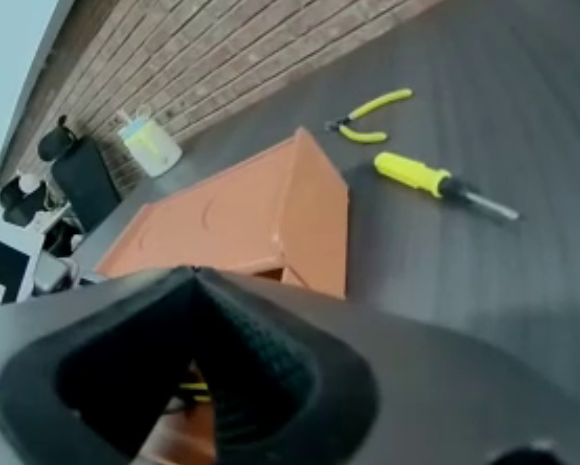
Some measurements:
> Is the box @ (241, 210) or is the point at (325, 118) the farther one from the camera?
the point at (325, 118)
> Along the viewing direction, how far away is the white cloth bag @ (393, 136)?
can't see any white cloth bag
